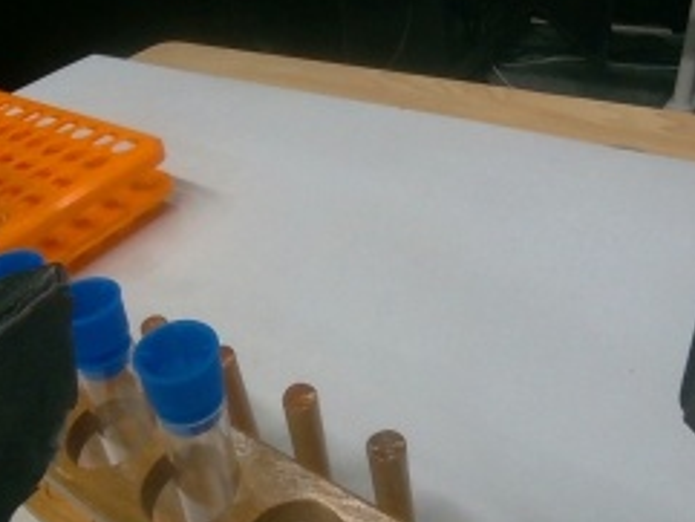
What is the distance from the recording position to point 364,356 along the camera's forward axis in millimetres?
281

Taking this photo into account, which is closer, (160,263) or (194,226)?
(160,263)

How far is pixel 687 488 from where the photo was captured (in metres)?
0.217

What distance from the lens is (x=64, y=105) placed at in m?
0.561

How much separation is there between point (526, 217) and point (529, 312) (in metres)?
0.075

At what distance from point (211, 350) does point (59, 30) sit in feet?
4.516

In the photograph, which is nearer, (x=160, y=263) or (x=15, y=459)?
(x=15, y=459)

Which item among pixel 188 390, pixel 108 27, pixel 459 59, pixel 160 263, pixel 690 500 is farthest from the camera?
pixel 459 59

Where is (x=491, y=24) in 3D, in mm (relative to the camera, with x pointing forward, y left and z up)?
(1922, -436, 721)

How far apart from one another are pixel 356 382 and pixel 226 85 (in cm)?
36.5

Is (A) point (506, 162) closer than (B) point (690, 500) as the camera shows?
No

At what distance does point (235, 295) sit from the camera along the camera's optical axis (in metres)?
0.323

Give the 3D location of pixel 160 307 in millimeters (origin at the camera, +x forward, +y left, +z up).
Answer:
(323, 98, -24)

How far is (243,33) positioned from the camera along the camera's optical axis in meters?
1.784

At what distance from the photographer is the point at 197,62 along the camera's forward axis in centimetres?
66.0

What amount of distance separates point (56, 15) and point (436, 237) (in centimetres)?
122.8

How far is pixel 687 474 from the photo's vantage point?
22.1 cm

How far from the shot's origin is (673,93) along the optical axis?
63.37 inches

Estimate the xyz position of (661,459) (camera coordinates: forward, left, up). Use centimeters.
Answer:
(22.7, -11.0, -7.0)

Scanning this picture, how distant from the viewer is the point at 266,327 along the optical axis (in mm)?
303

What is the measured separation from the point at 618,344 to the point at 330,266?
5.57 inches

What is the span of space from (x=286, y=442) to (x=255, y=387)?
3.4 cm

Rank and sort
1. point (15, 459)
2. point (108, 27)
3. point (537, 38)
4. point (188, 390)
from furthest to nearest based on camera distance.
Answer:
1. point (537, 38)
2. point (108, 27)
3. point (188, 390)
4. point (15, 459)
